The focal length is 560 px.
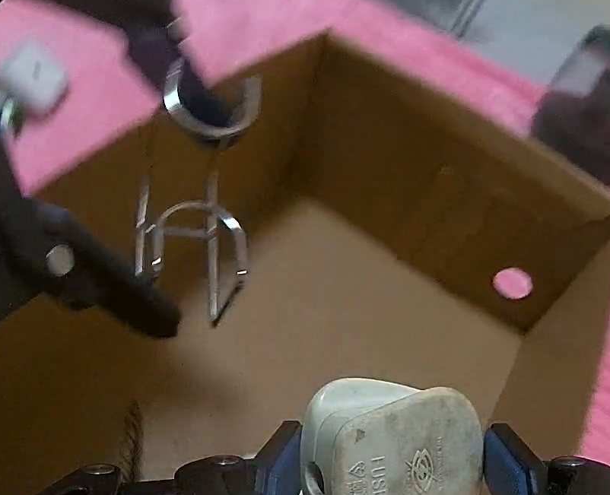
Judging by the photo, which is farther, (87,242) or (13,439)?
(13,439)

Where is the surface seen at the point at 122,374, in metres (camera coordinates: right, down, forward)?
(-0.098, 0.065, 0.289)

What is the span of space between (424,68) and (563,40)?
0.468 meters

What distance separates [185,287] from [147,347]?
45 mm

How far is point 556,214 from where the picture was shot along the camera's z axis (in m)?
0.308

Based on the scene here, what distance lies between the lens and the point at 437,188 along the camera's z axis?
0.344 m

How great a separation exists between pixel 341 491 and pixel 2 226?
94 mm

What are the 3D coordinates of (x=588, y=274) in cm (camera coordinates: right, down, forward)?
(15.8, 1.4, 29.3)

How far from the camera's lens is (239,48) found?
0.568 meters

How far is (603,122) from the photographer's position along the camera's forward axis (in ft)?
1.691

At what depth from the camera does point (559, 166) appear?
29.1 centimetres

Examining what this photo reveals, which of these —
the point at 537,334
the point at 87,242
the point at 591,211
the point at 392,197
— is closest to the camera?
the point at 87,242

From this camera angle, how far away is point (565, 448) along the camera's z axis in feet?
0.572

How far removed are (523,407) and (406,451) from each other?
0.166m

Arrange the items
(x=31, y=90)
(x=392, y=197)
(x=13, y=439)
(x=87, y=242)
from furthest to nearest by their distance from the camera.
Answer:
(x=31, y=90), (x=392, y=197), (x=13, y=439), (x=87, y=242)

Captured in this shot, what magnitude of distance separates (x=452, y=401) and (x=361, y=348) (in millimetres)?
207

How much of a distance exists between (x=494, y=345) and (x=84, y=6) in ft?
1.016

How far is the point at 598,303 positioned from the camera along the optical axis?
0.794 ft

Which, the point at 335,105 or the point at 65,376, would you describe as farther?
the point at 335,105

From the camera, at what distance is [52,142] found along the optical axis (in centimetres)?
41.9

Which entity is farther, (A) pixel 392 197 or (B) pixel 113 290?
(A) pixel 392 197

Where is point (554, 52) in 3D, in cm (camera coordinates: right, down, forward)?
(40.1, -33.5, 84.8)

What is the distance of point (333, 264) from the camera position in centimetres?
37.3
